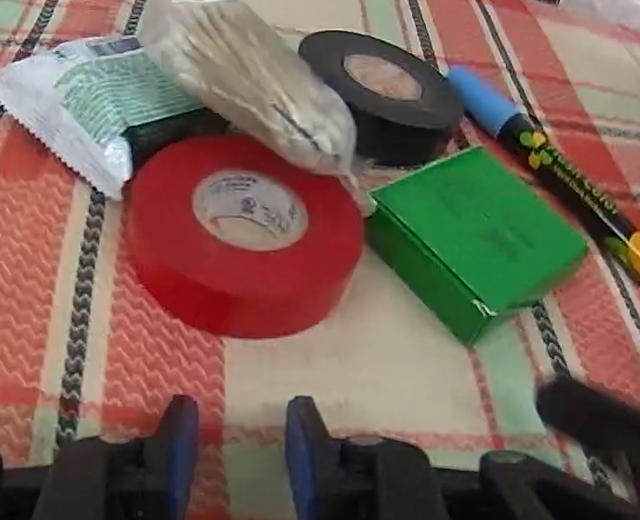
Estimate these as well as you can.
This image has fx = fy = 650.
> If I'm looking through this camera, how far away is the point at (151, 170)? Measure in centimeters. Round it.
Roughly 20 centimeters from the viewpoint.
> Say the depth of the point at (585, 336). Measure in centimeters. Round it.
22 centimeters or so.
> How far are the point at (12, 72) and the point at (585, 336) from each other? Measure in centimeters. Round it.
~22 centimeters
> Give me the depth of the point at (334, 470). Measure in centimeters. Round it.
The depth is 10 centimeters.
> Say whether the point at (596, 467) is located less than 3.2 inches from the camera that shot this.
nope
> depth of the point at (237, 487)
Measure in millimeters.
150 millimeters or so.
